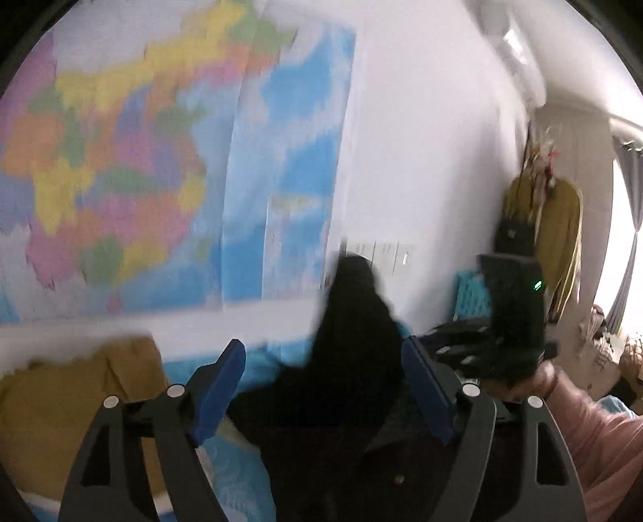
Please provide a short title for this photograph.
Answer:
Gripper View of a Bedroom
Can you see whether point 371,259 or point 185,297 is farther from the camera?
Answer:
point 371,259
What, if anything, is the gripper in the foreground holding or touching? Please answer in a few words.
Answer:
A piece of black fabric
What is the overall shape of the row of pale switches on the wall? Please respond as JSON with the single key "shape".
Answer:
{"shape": "rectangular"}
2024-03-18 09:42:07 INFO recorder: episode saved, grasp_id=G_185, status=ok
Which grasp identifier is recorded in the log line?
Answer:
G_185
